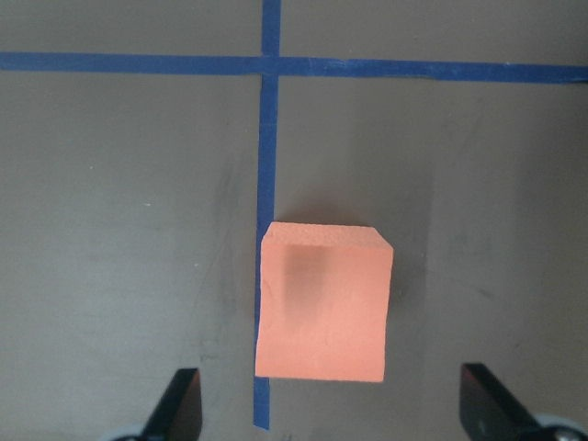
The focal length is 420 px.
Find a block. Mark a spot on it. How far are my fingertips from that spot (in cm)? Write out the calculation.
Where the fingertips would meet: pixel (328, 377), depth: about 16.0 cm
Block: pixel (325, 273), depth: about 19.1 cm
Forward = object depth - fingertip depth = 19.1 - 16.0 = 3.1 cm
Right of the fingertips: about 0.1 cm
Down from the fingertips: about -3.5 cm
Total distance = sqrt(forward^2 + right^2 + down^2) = sqrt(3.1^2 + 0.1^2 + (-3.5)^2) = 4.7 cm
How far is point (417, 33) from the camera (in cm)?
22.8
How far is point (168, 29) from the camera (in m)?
0.230
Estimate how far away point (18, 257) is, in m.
0.250
